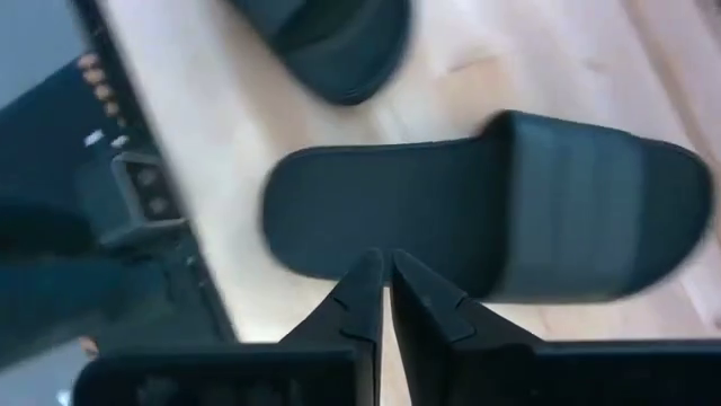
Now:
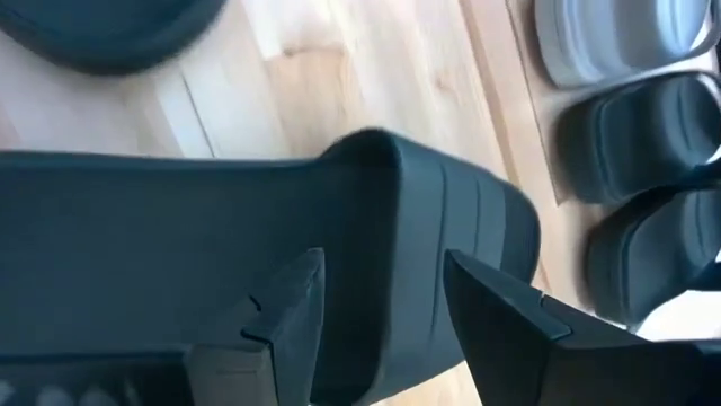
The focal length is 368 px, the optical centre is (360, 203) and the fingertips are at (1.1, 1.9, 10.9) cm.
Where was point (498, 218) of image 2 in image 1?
[625, 168]
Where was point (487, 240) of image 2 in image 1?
[609, 186]
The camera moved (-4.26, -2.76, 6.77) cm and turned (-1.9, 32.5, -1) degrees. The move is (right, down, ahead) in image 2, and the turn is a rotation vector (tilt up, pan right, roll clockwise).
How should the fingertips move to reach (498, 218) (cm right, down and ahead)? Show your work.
Same point in image 1: (625, 168)
Lens distortion: small
Without the rotation = (625, 168) rotated by (1.9, -32.5, 1) degrees = (382, 165)
Disparity in x = 382 - 498 = -116 px
Pixels from centre = 382 - 360 = 22 px
Depth = (focal length × move right - pixels from centre × move ahead) / disparity = (368 × (-4.26) - 22 × 6.77) / (-116) = (-1567.68 - 148.94) / (-116) = -1716.62 / (-116) = 14.8 cm
Right of the camera = (x - centre x) × depth / focal length = (498 - 360) × 14.8 / 368 = 5.5 cm
Down from the camera = (y - centre y) × depth / focal length = (218 - 203) × 14.8 / 368 = 0.6 cm
Offset = (right, down, depth) - fingertips = (5.5, 0.6, 14.8) - (1.1, 1.9, 10.9) = (4.4, -1.3, 3.9) cm
Is that point where the fingertips would close? no
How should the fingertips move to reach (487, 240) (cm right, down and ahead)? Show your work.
Same point in image 1: (609, 186)
Lens distortion: small
Without the rotation = (609, 186) rotated by (1.9, -32.5, 1) degrees = (371, 179)
Disparity in x = 371 - 487 = -116 px
Pixels from centre = 371 - 360 = 11 px
Depth = (focal length × move right - pixels from centre × move ahead) / disparity = (368 × (-4.26) - 11 × 6.77) / (-116) = (-1567.68 - 74.47) / (-116) = -1642.15 / (-116) = 14.2 cm
Right of the camera = (x - centre x) × depth / focal length = (487 - 360) × 14.2 / 368 = 4.9 cm
Down from the camera = (y - centre y) × depth / focal length = (240 - 203) × 14.2 / 368 = 1.4 cm
Offset = (right, down, depth) - fingertips = (4.9, 1.4, 14.2) - (1.1, 1.9, 10.9) = (3.8, -0.5, 3.3) cm
Is that point where the fingertips would close? no
